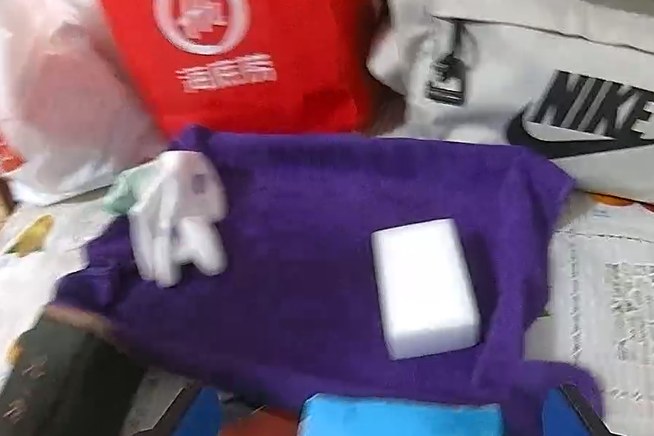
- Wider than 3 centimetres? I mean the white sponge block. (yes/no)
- Yes.
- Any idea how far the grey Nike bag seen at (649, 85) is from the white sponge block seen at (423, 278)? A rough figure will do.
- Approximately 21 centimetres.
